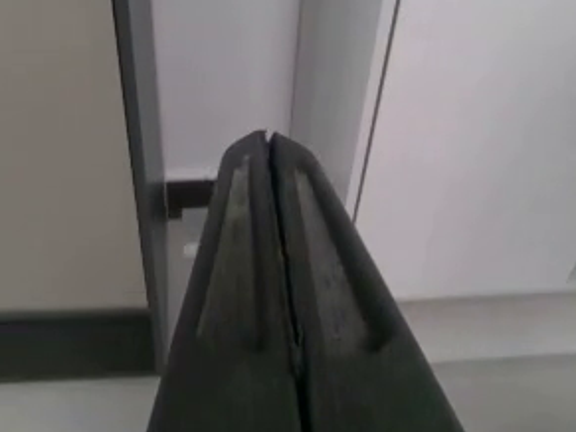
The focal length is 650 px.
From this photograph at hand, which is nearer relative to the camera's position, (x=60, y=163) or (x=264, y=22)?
(x=60, y=163)

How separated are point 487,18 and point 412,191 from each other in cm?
16.8

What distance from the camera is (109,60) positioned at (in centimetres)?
45.1

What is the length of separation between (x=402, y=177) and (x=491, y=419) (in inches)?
13.63

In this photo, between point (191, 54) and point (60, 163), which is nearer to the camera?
point (60, 163)

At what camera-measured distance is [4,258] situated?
57.0cm

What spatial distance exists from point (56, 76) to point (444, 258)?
41.2 centimetres

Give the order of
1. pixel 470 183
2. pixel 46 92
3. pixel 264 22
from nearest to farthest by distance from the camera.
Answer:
pixel 46 92, pixel 470 183, pixel 264 22

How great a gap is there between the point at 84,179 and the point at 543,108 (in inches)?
15.07

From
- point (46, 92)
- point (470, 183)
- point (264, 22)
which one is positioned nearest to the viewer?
point (46, 92)

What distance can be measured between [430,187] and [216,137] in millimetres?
345

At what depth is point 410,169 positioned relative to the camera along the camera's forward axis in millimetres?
570

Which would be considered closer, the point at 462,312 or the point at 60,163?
the point at 60,163

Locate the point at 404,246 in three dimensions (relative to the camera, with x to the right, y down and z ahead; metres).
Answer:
(0.111, 0.029, 0.640)

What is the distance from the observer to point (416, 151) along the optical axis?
55.8cm

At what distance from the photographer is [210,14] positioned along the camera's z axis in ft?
2.376

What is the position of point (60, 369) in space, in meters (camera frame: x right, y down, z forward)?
(-0.260, 0.175, 0.719)

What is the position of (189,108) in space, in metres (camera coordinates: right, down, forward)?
(-0.127, -0.137, 0.806)

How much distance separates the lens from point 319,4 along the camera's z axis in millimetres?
637

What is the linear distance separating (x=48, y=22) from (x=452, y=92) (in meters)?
0.311

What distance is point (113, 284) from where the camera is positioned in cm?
61.7

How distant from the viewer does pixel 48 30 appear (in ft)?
1.398

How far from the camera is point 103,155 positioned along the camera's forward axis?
0.508 meters
